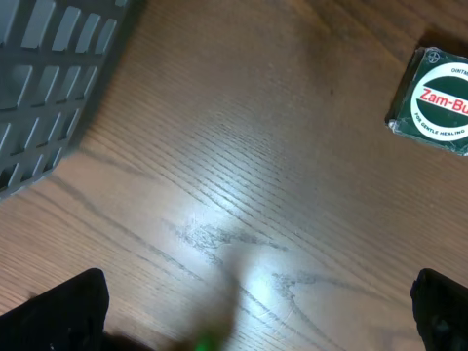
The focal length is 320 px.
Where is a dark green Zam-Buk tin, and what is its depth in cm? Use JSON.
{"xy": [452, 87], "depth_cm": 22.6}
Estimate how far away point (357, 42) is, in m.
0.25
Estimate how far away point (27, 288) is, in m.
0.36
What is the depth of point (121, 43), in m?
0.27
